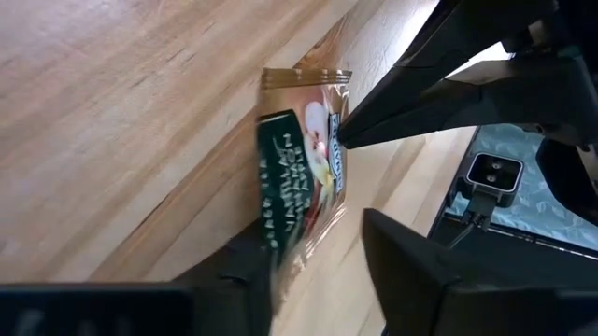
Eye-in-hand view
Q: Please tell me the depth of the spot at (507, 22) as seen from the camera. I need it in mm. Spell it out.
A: Ninety-one millimetres
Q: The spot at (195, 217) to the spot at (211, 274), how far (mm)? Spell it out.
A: Twelve millimetres
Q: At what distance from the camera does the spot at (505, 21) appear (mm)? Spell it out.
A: Ninety-one millimetres
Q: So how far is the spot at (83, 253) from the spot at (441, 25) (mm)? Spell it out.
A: One hundred eleven millimetres
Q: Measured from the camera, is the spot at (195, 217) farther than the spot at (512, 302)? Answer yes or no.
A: Yes
